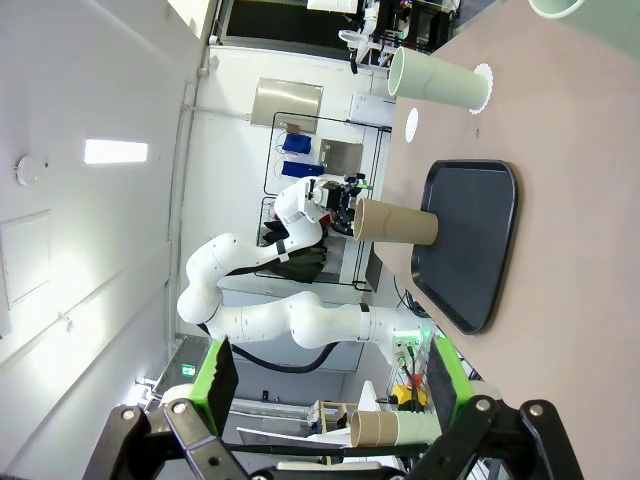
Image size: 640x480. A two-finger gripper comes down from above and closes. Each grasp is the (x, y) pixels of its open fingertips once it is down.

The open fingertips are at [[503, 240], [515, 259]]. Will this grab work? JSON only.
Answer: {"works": true}

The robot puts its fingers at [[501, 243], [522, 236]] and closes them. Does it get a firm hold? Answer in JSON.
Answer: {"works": true}

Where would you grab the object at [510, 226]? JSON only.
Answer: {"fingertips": [[500, 242], [522, 239]]}

